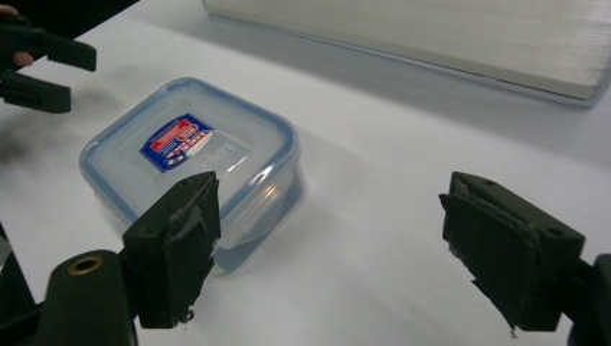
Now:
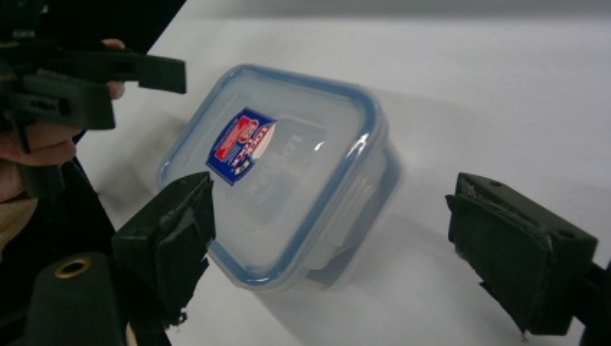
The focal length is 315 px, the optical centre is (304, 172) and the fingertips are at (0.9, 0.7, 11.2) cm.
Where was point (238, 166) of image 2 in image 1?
[172, 158]
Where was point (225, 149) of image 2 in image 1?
[162, 142]
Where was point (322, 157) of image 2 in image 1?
[245, 165]
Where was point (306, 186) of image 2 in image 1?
[228, 184]
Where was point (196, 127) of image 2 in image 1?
[135, 119]
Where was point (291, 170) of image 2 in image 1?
[219, 170]
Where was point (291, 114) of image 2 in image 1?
[227, 127]
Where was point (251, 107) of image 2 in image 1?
[193, 114]
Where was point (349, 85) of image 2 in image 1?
[277, 116]
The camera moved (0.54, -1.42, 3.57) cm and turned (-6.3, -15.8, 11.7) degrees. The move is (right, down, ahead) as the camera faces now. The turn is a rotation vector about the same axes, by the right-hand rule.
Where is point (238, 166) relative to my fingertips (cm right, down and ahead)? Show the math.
Same point in image 1: (172, 158)
Lens distortion: small
With the camera's turn undone = (172, 158) rotated by (6.3, 15.8, -11.7) degrees = (261, 142)
Shift in y = 142 − 166 = -24 px
Pixels from centre = 142 − 172 = -30 px
Depth = (focal length × move down − pixels from centre × move ahead) / shift = (315 × (-1.42) − (-30) × 3.57) / (-24) = (-447.3 − (-107.1)) / (-24) = -340.2 / (-24) = 14.2 cm
Right of the camera = (x − centre x) × depth / focal length = (238 − 304) × 14.2 / 315 = -3.0 cm
Down from the camera = (y − centre y) × depth / focal length = (166 − 172) × 14.2 / 315 = -0.3 cm
From the fingertips = (right, down, depth) − fingertips = (-3.0, -0.3, 14.2) − (0.9, 0.7, 11.2) = (-3.9, -1.0, 3.0) cm
If I closed now, would that point be between the fingertips? no
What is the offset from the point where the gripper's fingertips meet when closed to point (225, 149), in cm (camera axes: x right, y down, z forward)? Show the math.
Same point in image 1: (162, 142)
Lens distortion: small
With the camera's turn undone = (162, 142) rotated by (6.3, 15.8, -11.7) degrees = (249, 130)
Shift in x = 249 − 225 = 24 px
Pixels from centre = 249 − 304 = -55 px
Depth = (focal length × move right − pixels from centre × move ahead) / shift = (315 × 0.54 − (-55) × 3.57) / 24 = (170.1 − (-196.35)) / 24 = 366.45 / 24 = 15.3 cm
Right of the camera = (x − centre x) × depth / focal length = (225 − 304) × 15.3 / 315 = -3.8 cm
Down from the camera = (y − centre y) × depth / focal length = (149 − 172) × 15.3 / 315 = -1.1 cm
From the fingertips = (right, down, depth) − fingertips = (-3.8, -1.1, 15.3) − (0.9, 0.7, 11.2) = (-4.7, -1.8, 4.1) cm
If I closed now, would that point be between the fingertips? no
